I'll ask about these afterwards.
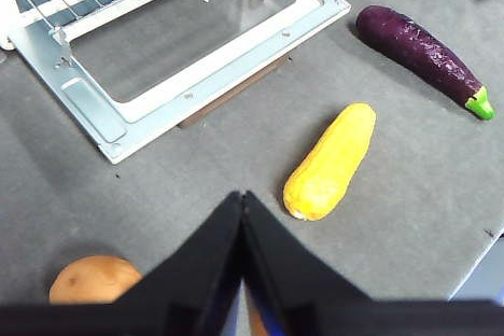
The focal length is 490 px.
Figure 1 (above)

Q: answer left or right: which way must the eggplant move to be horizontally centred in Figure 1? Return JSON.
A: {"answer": "left"}
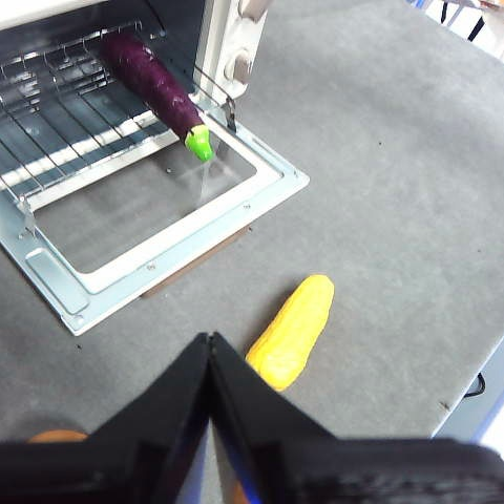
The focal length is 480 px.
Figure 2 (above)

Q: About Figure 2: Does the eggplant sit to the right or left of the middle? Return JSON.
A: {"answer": "left"}
